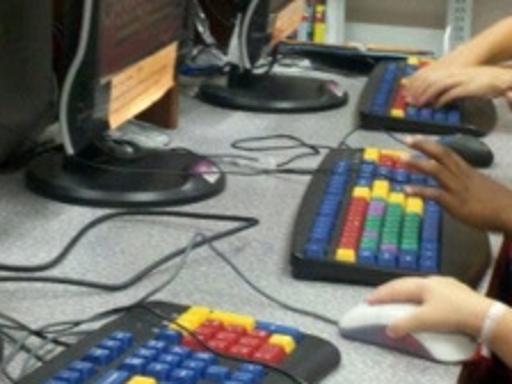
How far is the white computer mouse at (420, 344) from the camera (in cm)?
92.9
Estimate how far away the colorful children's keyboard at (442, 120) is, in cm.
169.8
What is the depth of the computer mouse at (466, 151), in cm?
154.7
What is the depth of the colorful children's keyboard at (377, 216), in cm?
115.1
